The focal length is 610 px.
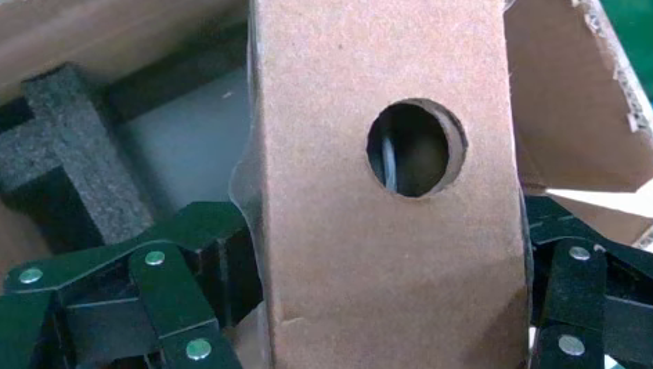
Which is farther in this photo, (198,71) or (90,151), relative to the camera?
(198,71)

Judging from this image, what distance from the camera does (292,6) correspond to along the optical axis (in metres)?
0.108

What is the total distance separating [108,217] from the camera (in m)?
0.460

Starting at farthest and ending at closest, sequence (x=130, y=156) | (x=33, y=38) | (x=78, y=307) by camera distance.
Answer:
(x=130, y=156) → (x=33, y=38) → (x=78, y=307)

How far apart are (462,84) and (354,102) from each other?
21mm

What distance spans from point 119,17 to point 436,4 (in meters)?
0.351

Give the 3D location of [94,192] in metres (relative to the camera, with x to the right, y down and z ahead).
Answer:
(-0.173, 0.006, 0.457)

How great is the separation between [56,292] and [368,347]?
0.181 ft

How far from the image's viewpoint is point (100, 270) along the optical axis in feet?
0.361

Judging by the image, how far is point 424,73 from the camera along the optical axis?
112mm

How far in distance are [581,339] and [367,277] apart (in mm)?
38

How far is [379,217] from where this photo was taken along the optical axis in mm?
111

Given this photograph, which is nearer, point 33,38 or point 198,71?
point 33,38

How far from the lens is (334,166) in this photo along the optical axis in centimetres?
11.0

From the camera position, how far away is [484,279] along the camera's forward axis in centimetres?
11.4

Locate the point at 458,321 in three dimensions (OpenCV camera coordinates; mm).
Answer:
(25, 26, 114)

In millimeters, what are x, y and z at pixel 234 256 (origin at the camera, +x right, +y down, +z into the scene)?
(-19, 15, 125)

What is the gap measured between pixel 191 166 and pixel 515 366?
0.488 metres

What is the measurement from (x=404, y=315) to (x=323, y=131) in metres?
0.037

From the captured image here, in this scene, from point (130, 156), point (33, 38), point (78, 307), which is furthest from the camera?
point (130, 156)

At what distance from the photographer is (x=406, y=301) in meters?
0.113

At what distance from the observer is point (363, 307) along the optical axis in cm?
11.1

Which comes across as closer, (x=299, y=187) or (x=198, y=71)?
(x=299, y=187)
